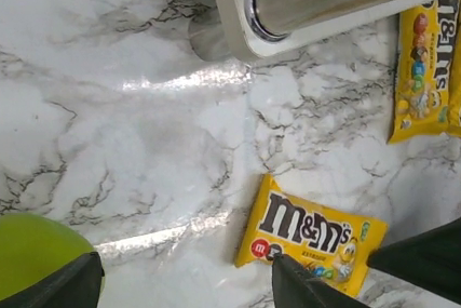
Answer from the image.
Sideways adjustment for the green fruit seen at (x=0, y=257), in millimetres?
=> left: 75
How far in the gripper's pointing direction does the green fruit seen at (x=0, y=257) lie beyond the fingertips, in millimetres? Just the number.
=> 12
